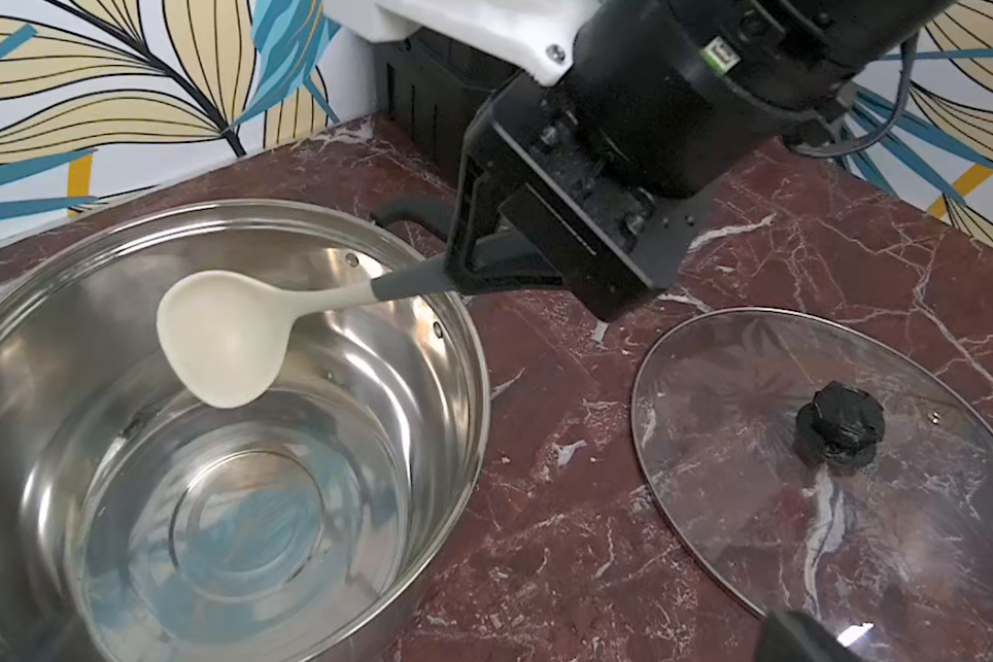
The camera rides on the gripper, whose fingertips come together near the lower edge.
Question: Along the gripper's pointing direction, how far is the fingertip plane from the steel pot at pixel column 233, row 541, in mm? A rough figure will do. Answer in a sentence.
Answer: Projected onto the approach axis, the distance from the fingertips to the steel pot comes to 218 mm.

Question: Camera distance of the black knob, in mm? A rough figure will do. Answer in a sentence.
Answer: The photo places the black knob at a depth of 412 mm.

Question: How far must I translate sideways so my jaws align with the steel pot, in mm? A rough figure will do. Answer in a sentence.
Answer: The horizontal offset in the image from the tool tip to the steel pot is 106 mm to the left.

Question: left or right of the jaws: the black knob
Answer in a sentence.
Answer: To line up with the black knob, the gripper must shift right.

